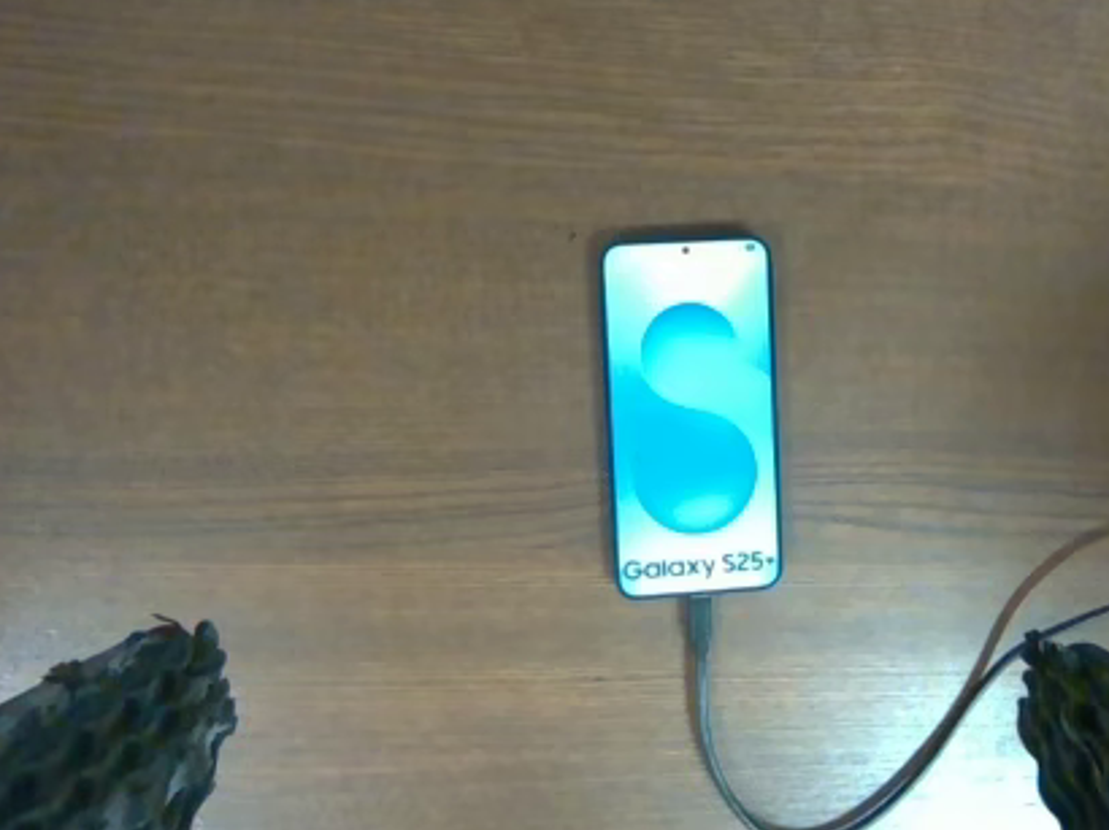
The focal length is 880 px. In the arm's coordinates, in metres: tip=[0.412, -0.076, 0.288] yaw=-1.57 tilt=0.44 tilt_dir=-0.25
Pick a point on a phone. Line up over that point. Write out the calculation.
Phone: pixel (691, 396)
Spot straight below the gripper: (560, 425)
Error right in the picture ~ 0.057 m
Error up in the picture ~ 0.014 m
Picture right, in the arm's axes = (cos(yaw), sin(yaw)) = (cos(-1.57), sin(-1.57)) = (0.001, -1.000)
Picture up, in the arm's axes = (-sin(yaw), cos(yaw)) = (1.000, 0.001)
Move = error right * picture right + error up * picture up = 0.057 * (0.001, -1.000) + 0.014 * (1.000, 0.001) = (0.014, -0.057) m
New position = tip + move = (0.412, -0.076) + (0.014, -0.057) = (0.426, -0.133) m
Distance to move = sqrt(0.014**2 + (-0.057)**2) = 0.059 m
Lined up before the move (within 0.02 m)? 0.059 >= 0.02, so no
